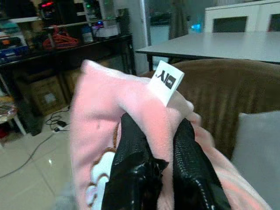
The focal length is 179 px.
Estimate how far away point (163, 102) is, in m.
0.07
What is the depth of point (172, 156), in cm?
6.2
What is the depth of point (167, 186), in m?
0.06
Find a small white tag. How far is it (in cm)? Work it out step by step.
Location: (166, 80)
Opposite edges: (156, 95), (173, 66)
Size in pixels = sqrt((173 - 156)^2 + (95 - 66)^2) = 34 px
Actual size ≈ 1.3 cm
Depth = focal length * actual size / size in pixels = 179 * 1.3 / 34 = 6.8 cm
